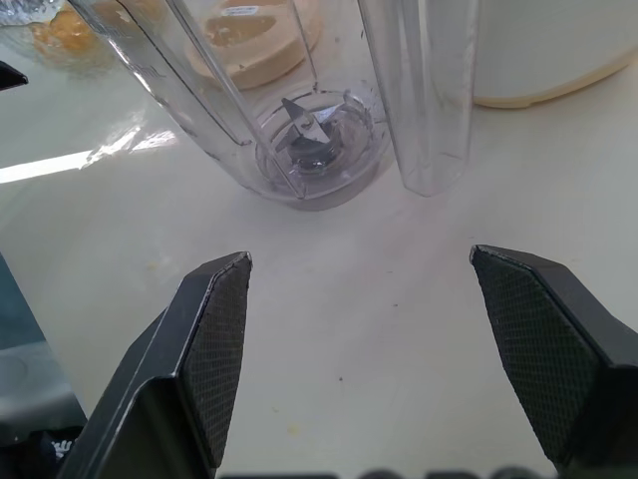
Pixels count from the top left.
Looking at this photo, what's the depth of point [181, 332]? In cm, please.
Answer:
6.3
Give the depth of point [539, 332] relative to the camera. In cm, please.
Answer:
7.1
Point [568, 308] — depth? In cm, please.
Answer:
6.6
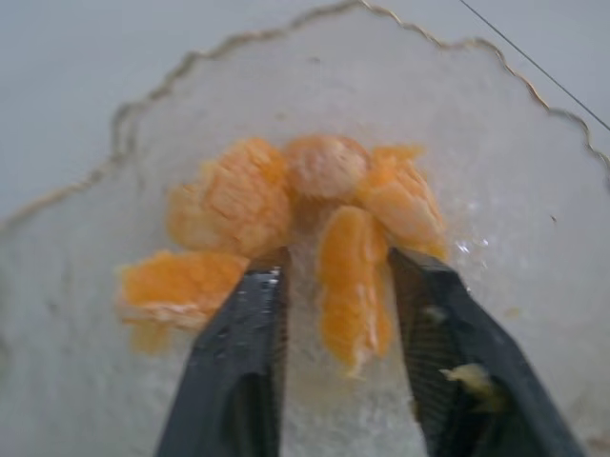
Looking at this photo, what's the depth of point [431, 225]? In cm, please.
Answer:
15.6
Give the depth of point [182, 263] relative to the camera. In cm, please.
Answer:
12.7
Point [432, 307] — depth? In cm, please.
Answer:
7.1
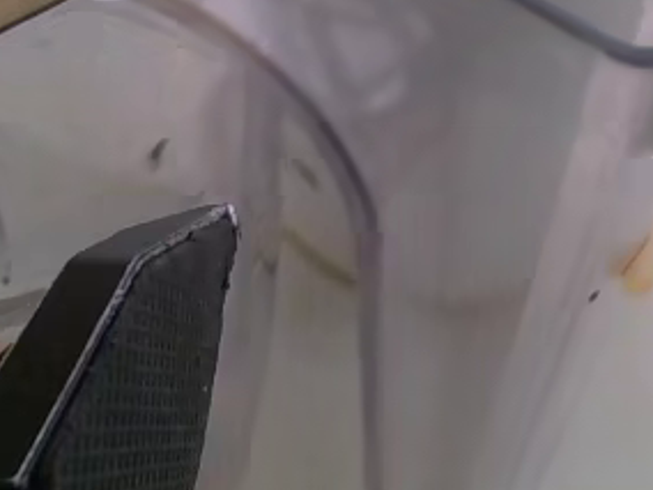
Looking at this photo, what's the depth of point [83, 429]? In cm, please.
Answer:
6.5
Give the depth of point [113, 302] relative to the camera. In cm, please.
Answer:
7.2
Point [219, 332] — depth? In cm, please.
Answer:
9.7
